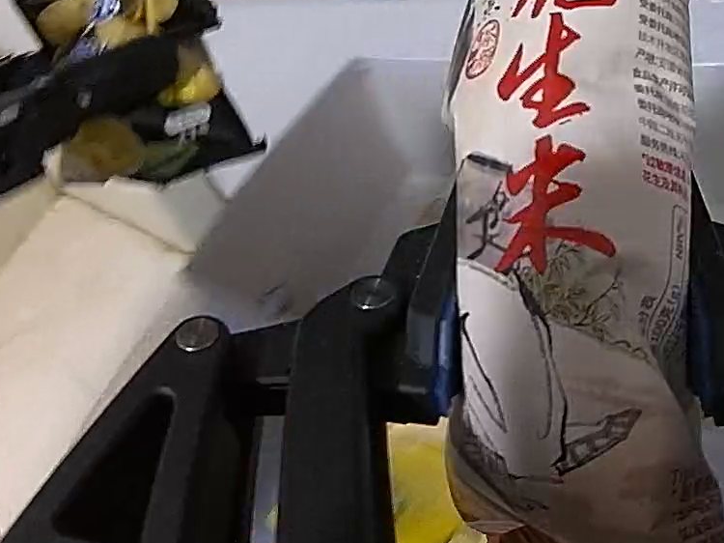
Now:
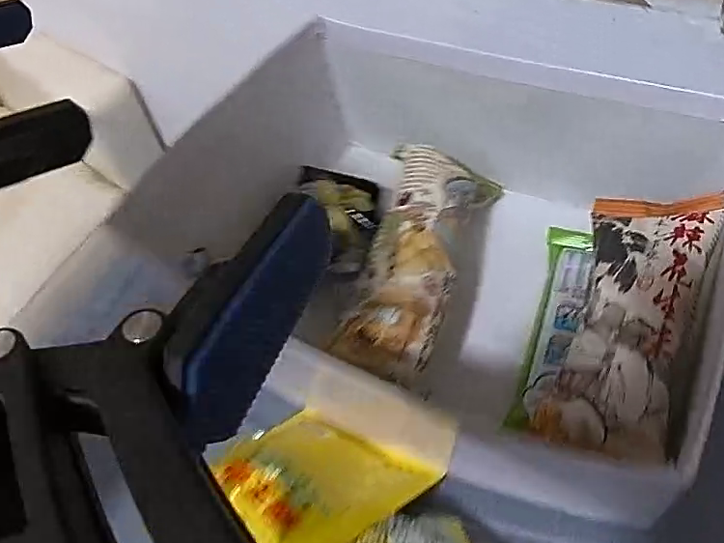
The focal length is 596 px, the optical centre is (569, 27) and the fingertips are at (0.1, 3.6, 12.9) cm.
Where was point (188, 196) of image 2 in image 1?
[259, 238]
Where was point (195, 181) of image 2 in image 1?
[263, 223]
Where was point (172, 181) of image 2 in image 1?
[240, 226]
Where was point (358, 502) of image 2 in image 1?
[444, 504]
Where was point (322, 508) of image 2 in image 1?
[416, 509]
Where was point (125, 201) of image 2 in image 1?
[194, 259]
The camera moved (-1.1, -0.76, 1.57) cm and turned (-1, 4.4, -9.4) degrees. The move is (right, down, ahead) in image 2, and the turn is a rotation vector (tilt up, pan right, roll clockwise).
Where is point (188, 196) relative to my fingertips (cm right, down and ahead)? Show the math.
Same point in image 1: (259, 238)
Lens distortion: too large to triangulate
Estimated depth ~ 27.3 cm
Right of the camera ~ -21.2 cm
Down from the camera ~ 9.4 cm
Offset = (right, down, depth) - fingertips = (-21.2, 9.4, 27.3) - (0.1, 3.6, 12.9) = (-21.3, 5.8, 14.4) cm
Is that point where the fingertips would close? no
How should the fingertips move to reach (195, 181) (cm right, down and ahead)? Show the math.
Same point in image 1: (263, 223)
Lens distortion: too large to triangulate
Estimated depth ~ 27.7 cm
Right of the camera ~ -20.9 cm
Down from the camera ~ 8.6 cm
Offset = (right, down, depth) - fingertips = (-20.9, 8.6, 27.7) - (0.1, 3.6, 12.9) = (-21.0, 5.0, 14.8) cm
Is that point where the fingertips would close? no
